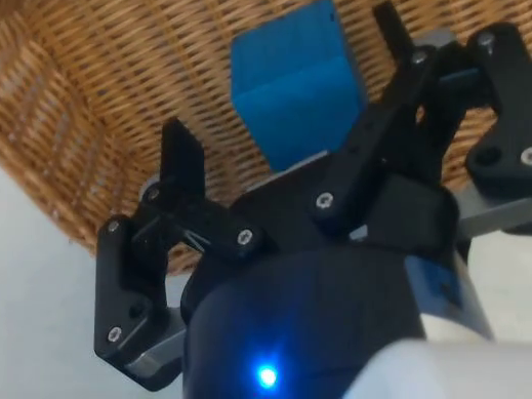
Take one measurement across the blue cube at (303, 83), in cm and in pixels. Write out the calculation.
Physical size ~ 5.0 cm
Endpoints: (236, 110), (354, 63)
Apparent size = sqrt((354 - 236)**2 + (110 - 63)**2) = 127 px
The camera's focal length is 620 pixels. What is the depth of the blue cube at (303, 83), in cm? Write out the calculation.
Depth = focal length * physical size / apparent size = 620 * 5.0 / 127 = 24.4 cm
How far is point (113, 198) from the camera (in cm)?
34.3
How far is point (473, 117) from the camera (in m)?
0.301
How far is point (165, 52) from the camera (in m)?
0.307
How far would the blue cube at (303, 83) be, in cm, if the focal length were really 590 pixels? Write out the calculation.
Depth = focal length * physical size / apparent size = 590 * 5.0 / 127 = 23.2 cm
